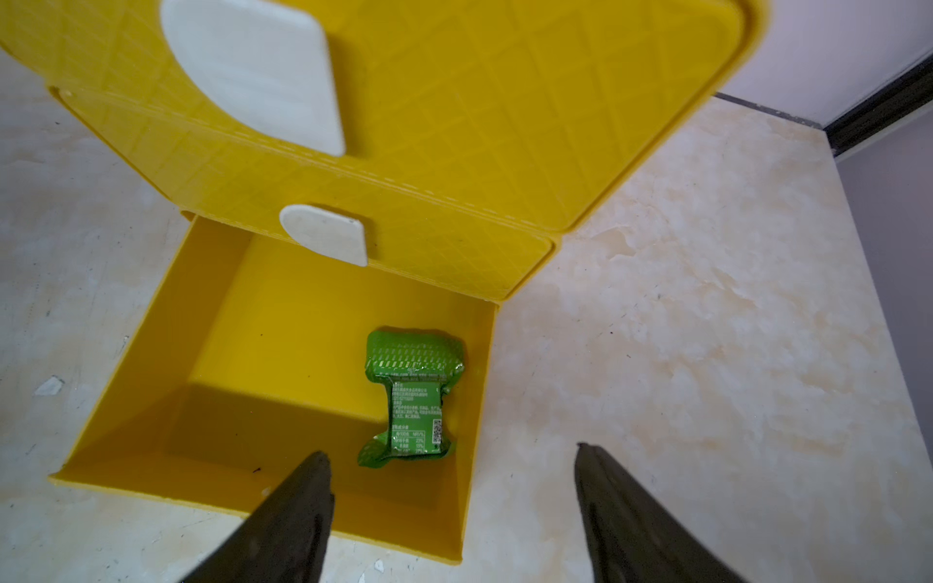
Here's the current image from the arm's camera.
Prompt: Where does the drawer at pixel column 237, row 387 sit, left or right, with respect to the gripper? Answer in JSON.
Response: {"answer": "left"}

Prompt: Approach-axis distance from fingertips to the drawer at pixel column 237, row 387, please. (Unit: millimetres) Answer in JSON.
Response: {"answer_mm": 104}

